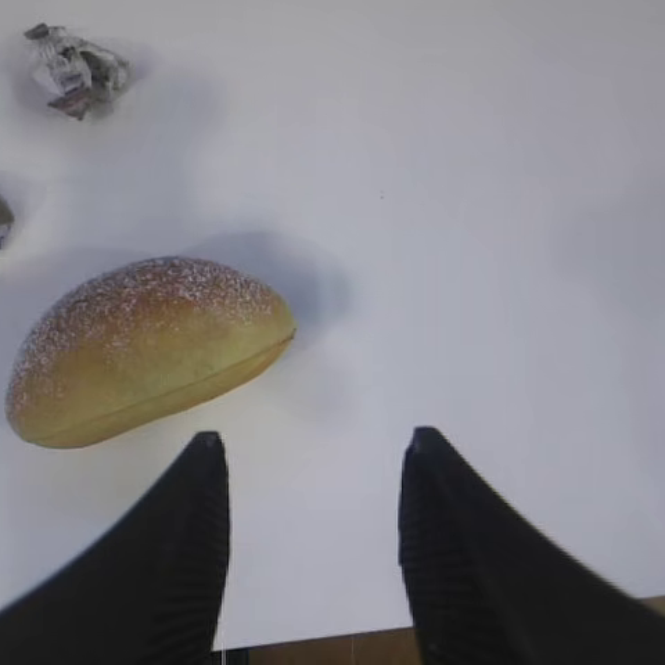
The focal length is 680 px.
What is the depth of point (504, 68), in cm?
33.9
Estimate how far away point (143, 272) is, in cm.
25.6
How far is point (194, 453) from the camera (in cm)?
10.6
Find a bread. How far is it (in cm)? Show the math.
Pixel: (146, 351)
Endpoints: (7, 393), (277, 292)
Apparent size = √((277 − 7)² + (393 − 292)²) = 288 px
Real size ≈ 11.0 cm
Distance = focal length × real size / apparent size = 680 × 11.0 / 288 = 26.0 cm
